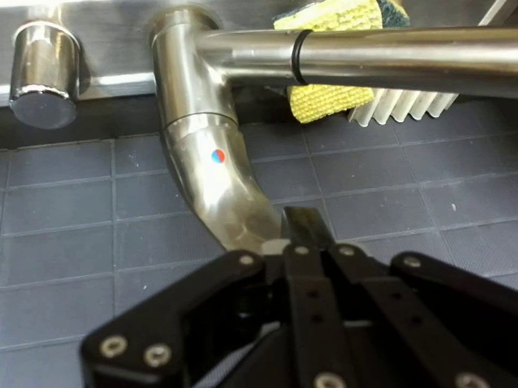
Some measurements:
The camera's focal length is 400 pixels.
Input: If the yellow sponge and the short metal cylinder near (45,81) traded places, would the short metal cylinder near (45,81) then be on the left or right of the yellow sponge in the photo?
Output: right
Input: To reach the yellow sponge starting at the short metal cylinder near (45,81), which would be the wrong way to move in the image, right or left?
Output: left
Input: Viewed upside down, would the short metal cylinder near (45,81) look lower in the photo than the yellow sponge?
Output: no
